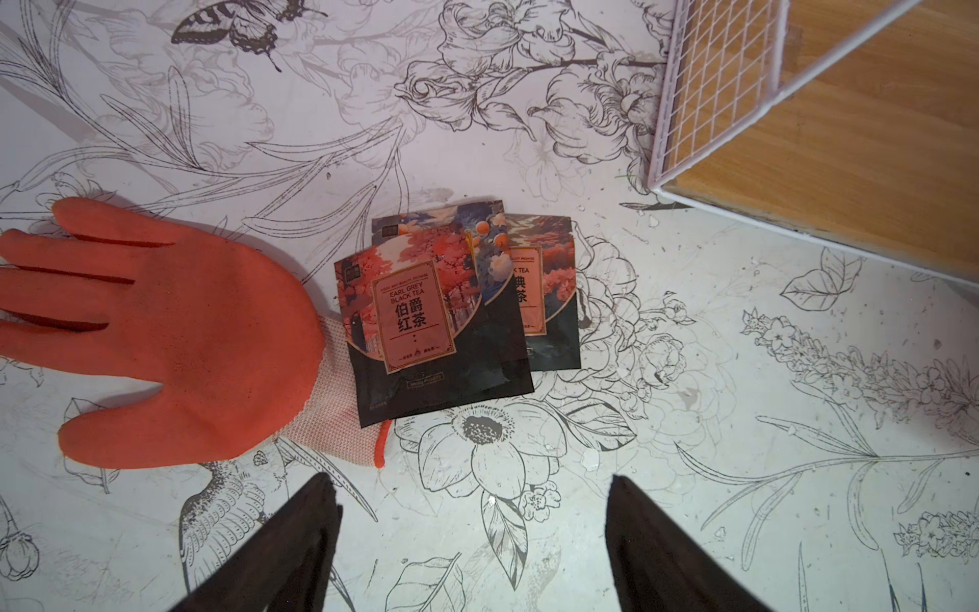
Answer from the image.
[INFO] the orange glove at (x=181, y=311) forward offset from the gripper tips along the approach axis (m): 0.094
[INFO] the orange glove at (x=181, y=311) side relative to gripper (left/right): left
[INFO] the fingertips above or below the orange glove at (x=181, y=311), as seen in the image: below
